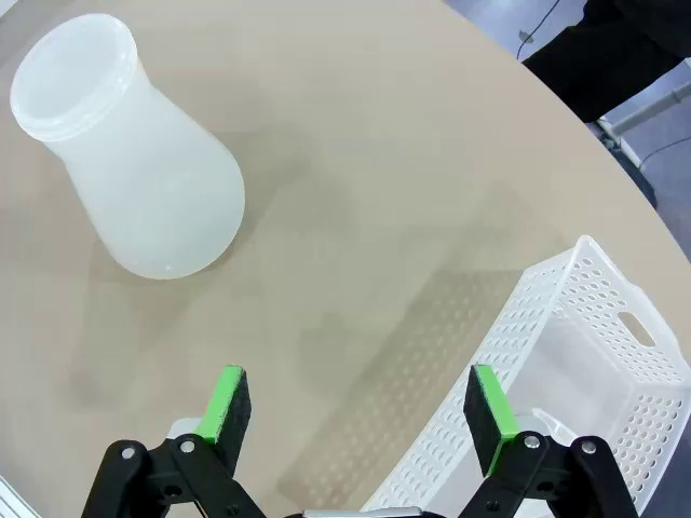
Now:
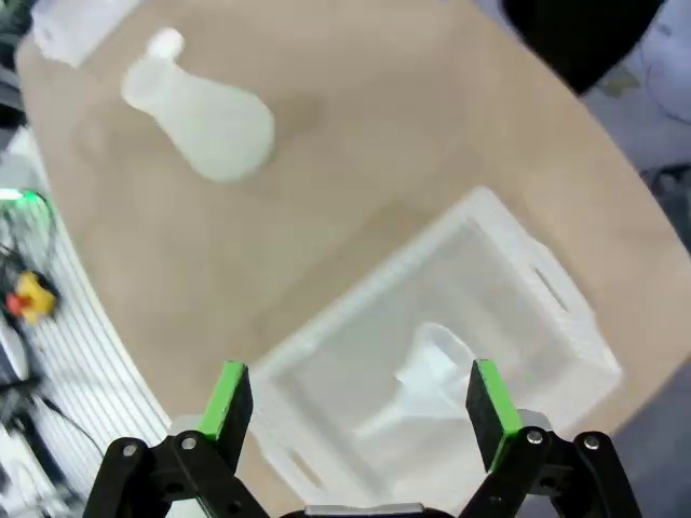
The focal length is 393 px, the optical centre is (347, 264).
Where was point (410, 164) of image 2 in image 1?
[448, 215]
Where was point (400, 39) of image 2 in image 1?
[389, 53]
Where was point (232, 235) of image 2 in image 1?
[210, 365]
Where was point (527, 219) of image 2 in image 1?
hidden
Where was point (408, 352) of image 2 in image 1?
hidden
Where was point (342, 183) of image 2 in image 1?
[367, 256]
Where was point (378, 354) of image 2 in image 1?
[462, 465]
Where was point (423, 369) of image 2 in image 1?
hidden
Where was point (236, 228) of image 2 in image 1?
[214, 352]
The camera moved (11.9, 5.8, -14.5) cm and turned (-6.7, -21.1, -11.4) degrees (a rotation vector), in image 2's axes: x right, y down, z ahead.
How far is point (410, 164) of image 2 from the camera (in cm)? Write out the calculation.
In image 1: (448, 215)
Lens distortion: small
With the camera's turn undone = (448, 215) rotated by (6.7, 21.1, 11.4) degrees = (647, 195)
Parallax in x = 647 - 410 = 237 px
Pixels from centre = 647 - 347 = 300 px
Depth = (focal length × move right - pixels from centre × move ahead) / parallax = (393 × 11.9 - 300 × (-14.5)) / 237 = (4676.7 - (-4350)) / 237 = 9026.7 / 237 = 38.1 cm
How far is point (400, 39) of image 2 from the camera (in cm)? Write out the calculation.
In image 1: (389, 53)
Lens distortion: too large to triangulate
Depth by eye ≈ 38.8 cm
